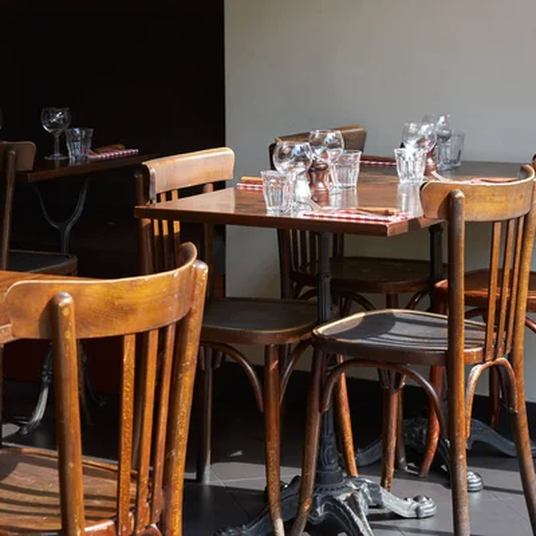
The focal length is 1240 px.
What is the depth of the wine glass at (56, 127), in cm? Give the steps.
Edge pixels: (55, 107), (55, 160)
Real size: about 20.5 cm
Apparent size = 160 - 107 = 53 px
Depth = focal length * real size / apparent size = 1240 * 20.5 / 53 = 479.6 cm
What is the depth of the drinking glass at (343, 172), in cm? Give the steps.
Edge pixels: (345, 150), (345, 190)
Real size: about 10.9 cm
Apparent size = 190 - 150 = 40 px
Depth = focal length * real size / apparent size = 1240 * 10.9 / 40 = 337.9 cm
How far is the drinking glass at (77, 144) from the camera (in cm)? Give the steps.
Edge pixels: (79, 127), (79, 160)
Real size: about 12.3 cm
Apparent size = 160 - 127 = 33 px
Depth = focal length * real size / apparent size = 1240 * 12.3 / 33 = 462.2 cm
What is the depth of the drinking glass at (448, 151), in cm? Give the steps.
Edge pixels: (451, 133), (451, 170)
Real size: about 11.6 cm
Apparent size = 170 - 133 = 37 px
Depth = focal length * real size / apparent size = 1240 * 11.6 / 37 = 388.8 cm
